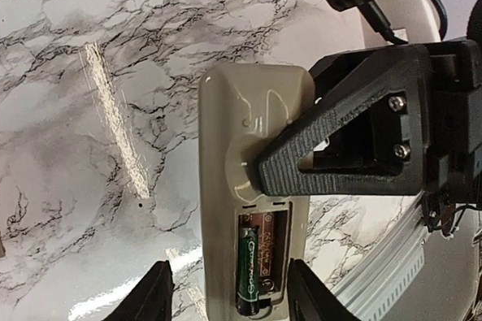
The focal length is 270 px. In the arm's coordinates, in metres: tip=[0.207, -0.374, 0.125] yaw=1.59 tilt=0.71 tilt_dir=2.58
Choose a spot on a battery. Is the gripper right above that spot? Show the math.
Battery: at (248, 288)
Where the gripper would land: (213, 262)
Gap right in the image ≈ 0.015 m
Gap up in the image ≈ -0.013 m
Image right, in the arm's axes = (cos(yaw), sin(yaw)) = (cos(1.59), sin(1.59)) = (-0.019, 1.000)
Image up, in the arm's axes = (-sin(yaw), cos(yaw)) = (-1.000, -0.019)
Move = gap right × image right + gap up × image up = 0.015 × (-0.019, 1.000) + (-0.013) × (-1.000, -0.019) = (0.013, 0.015) m
New position = tip + move = (0.207, -0.374) + (0.013, 0.015) = (0.220, -0.359) m
Distance to move = √(0.013² + 0.015²) = 0.01985 m
Lined up (within 0.02 m)? 0.01985 < 0.02, so yes
